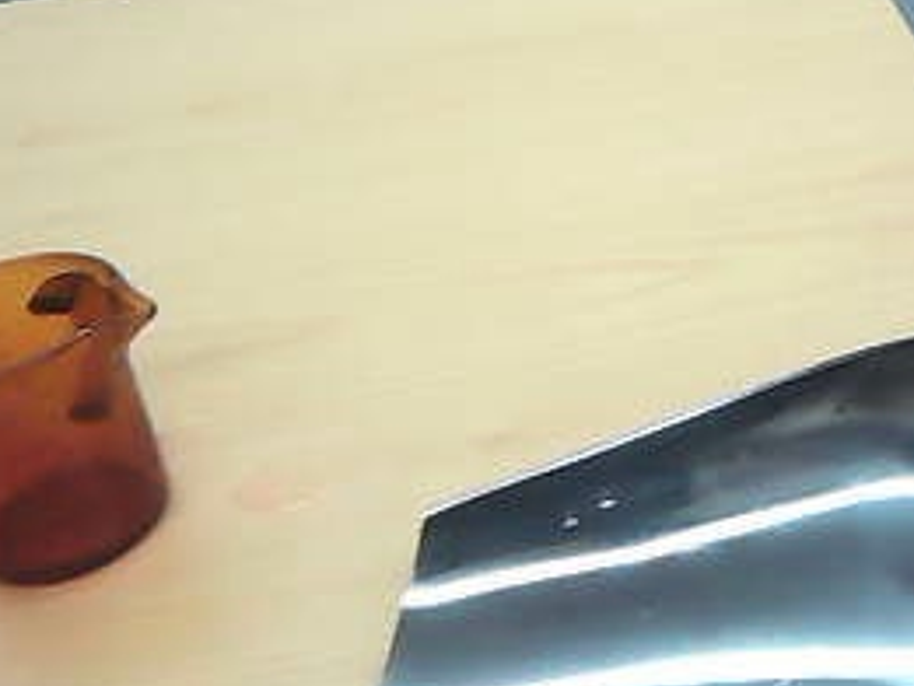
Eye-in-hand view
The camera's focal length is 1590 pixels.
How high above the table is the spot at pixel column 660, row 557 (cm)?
approximately 2.4 cm
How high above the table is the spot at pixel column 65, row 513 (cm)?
approximately 1.7 cm
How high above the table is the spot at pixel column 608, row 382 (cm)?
approximately 0.0 cm
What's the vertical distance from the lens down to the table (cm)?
approximately 24.0 cm
